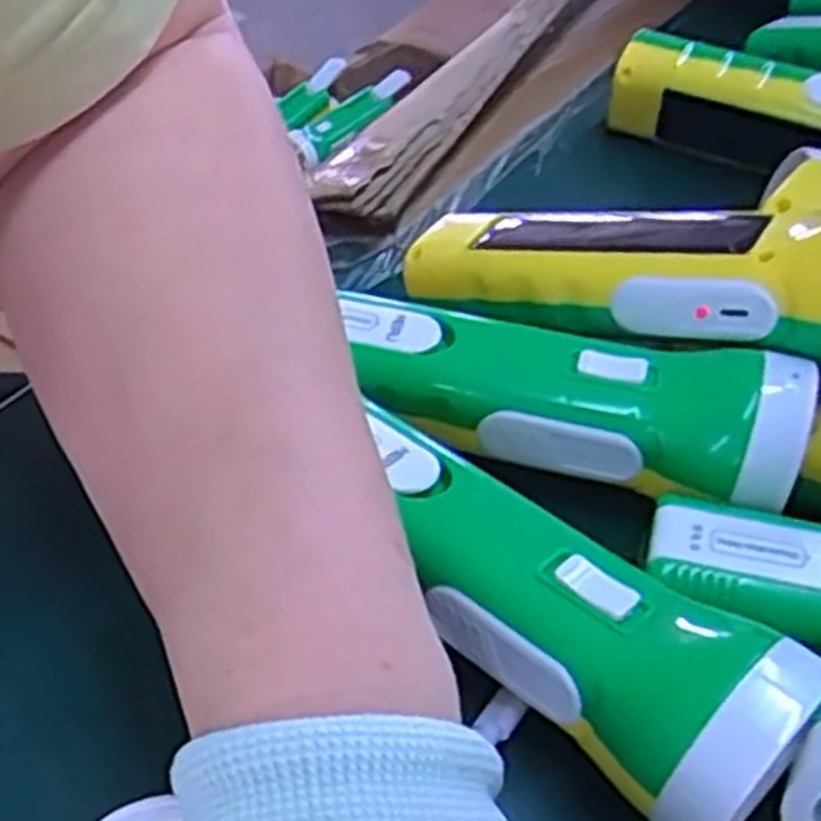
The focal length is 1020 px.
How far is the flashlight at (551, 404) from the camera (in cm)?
30.8
